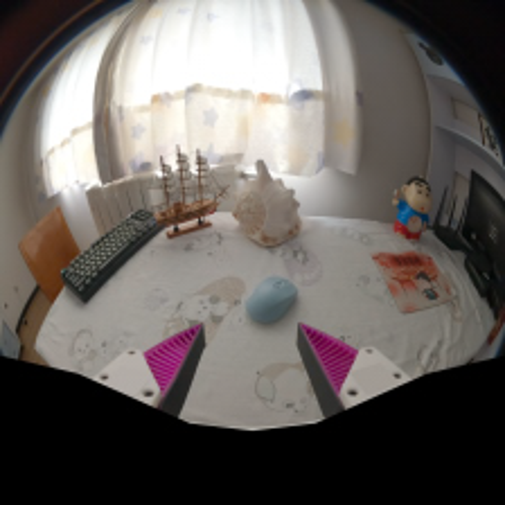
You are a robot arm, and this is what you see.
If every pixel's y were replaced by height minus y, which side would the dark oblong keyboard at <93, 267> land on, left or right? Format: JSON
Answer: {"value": "left"}
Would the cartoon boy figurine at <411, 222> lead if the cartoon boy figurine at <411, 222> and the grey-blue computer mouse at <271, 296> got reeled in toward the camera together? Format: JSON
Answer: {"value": "no"}
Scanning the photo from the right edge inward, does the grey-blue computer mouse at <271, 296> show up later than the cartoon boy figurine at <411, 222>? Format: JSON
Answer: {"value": "yes"}
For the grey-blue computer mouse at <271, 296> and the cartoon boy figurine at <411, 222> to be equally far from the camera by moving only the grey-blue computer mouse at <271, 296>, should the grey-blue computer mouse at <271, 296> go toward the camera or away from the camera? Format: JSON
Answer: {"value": "away from the camera"}
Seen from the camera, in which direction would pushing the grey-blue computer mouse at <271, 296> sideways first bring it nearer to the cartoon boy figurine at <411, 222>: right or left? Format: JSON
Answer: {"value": "right"}
